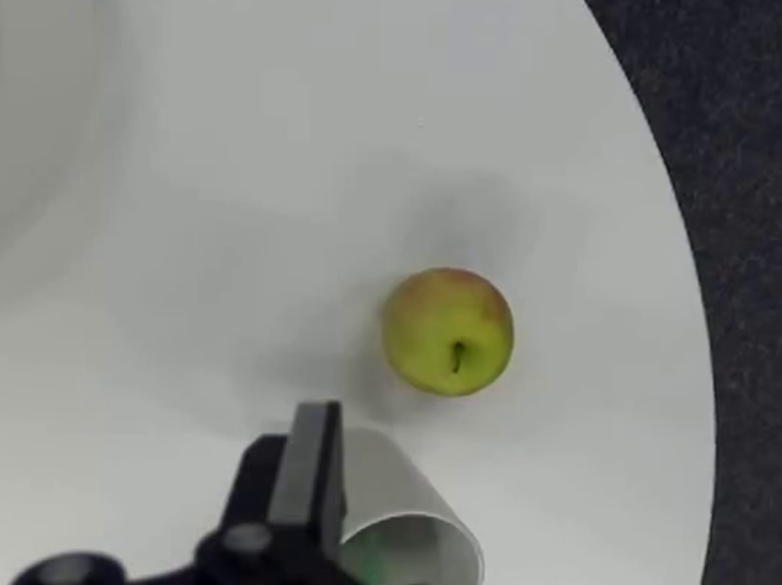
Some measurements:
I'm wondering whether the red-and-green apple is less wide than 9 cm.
yes

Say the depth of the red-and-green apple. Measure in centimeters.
50.2

